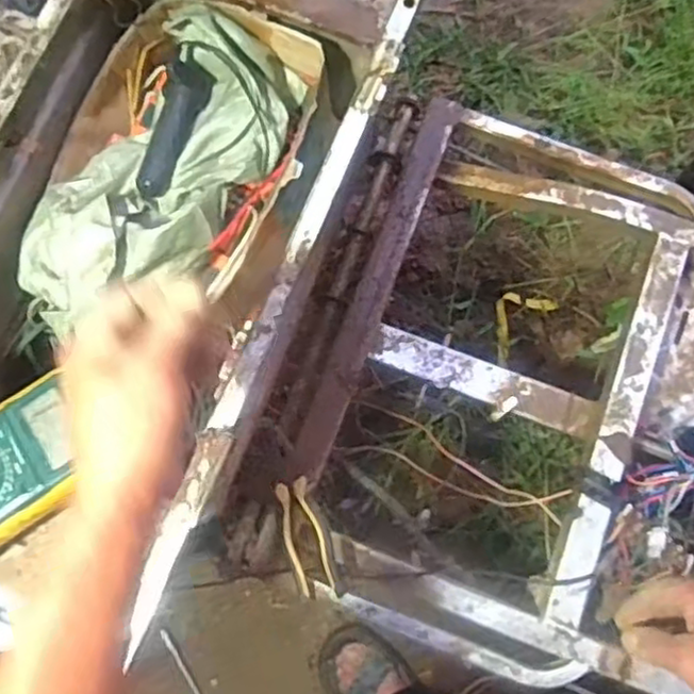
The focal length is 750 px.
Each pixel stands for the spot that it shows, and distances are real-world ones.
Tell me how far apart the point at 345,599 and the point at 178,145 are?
1.750 feet

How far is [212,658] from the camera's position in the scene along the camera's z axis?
120.5 cm

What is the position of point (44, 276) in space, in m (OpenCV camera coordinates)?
(-0.302, -0.071, 0.738)

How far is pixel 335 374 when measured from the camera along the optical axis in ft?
2.928

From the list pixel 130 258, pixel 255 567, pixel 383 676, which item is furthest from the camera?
pixel 383 676

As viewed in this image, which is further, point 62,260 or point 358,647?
point 358,647

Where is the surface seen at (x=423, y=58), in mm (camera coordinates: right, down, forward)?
(134, -509, 1282)

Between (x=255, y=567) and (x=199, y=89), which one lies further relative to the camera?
(x=255, y=567)

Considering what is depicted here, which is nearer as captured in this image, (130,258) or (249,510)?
(130,258)

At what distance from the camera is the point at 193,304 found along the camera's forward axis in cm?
42.3

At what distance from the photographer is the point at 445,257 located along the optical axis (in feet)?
4.089

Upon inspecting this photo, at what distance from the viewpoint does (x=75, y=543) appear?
37.2 cm

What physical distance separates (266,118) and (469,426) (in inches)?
24.04

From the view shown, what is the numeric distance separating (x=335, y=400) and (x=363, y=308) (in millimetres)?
116

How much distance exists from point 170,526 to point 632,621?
36.1 cm

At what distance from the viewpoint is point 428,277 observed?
1.235 metres

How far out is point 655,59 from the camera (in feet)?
4.333

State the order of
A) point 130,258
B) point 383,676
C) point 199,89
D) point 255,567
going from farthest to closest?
1. point 383,676
2. point 255,567
3. point 199,89
4. point 130,258

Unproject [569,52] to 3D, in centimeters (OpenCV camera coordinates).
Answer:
(40.3, -53.2, 131.9)

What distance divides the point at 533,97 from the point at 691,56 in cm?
31.4

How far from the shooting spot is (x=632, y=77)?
129.9 cm

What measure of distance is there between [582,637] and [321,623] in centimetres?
48.3

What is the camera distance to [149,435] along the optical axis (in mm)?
390
